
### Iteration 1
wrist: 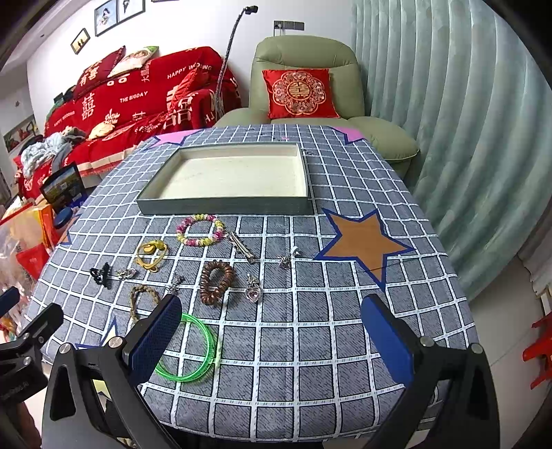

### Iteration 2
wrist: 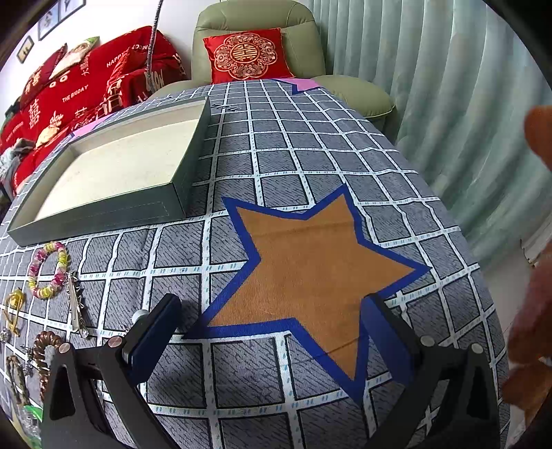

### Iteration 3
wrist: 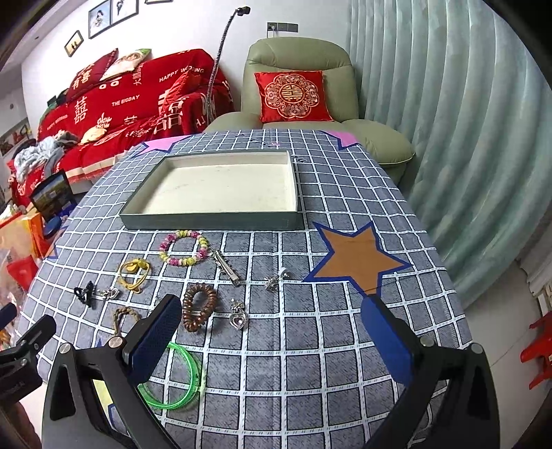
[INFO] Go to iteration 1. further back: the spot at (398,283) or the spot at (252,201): the spot at (252,201)
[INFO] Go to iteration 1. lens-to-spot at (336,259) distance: 27 cm
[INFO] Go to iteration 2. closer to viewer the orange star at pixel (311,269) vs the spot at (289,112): the orange star at pixel (311,269)
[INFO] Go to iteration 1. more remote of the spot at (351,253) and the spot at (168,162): the spot at (168,162)
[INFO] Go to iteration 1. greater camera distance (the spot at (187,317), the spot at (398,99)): the spot at (398,99)
